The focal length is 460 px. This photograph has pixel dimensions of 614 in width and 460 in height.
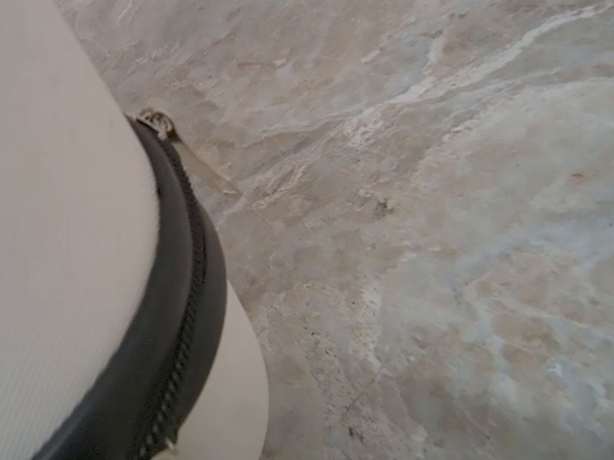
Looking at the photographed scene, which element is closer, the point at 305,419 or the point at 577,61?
the point at 305,419

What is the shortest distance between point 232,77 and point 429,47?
4.51 inches

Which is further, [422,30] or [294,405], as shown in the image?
[422,30]

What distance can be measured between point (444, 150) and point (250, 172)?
0.09 meters

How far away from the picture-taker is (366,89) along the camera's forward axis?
273mm

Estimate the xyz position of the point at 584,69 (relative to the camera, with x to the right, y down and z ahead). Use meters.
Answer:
(0.108, -0.063, 0.247)

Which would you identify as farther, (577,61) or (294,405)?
(577,61)

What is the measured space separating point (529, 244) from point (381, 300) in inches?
2.10

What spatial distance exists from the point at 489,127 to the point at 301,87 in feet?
0.33

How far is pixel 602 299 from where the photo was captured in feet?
0.62

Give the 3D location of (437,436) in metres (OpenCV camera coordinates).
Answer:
(0.039, 0.063, 0.172)

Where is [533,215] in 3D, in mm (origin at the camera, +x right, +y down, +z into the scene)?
(79, -4, 212)

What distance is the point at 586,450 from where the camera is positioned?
0.17 meters

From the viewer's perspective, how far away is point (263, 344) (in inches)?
7.86

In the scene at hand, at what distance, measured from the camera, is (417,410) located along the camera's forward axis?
0.18 metres

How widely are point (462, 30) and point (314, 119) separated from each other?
3.24 inches

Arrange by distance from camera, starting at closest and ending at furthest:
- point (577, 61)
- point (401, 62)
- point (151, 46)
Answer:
1. point (577, 61)
2. point (401, 62)
3. point (151, 46)

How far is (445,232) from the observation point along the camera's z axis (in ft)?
0.70

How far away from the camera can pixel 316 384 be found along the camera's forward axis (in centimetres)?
18.7

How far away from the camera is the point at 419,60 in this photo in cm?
27.5

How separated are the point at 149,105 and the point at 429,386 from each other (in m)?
0.25

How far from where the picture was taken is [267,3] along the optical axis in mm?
352

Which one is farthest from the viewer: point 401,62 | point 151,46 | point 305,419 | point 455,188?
point 151,46
